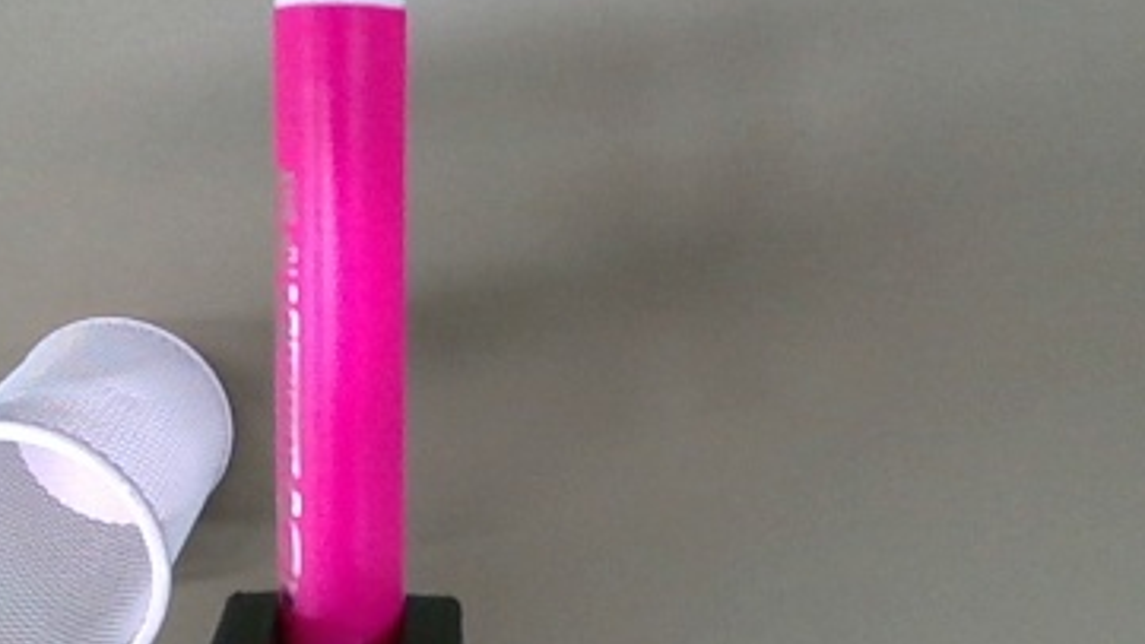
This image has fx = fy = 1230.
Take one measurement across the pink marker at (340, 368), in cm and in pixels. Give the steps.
True size: about 1.5 cm
Edge pixels: (280, 368), (404, 368)
Size in pixels = 404 - 280 = 124 px
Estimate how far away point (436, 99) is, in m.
0.403
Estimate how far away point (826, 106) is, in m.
0.393
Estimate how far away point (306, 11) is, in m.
0.132
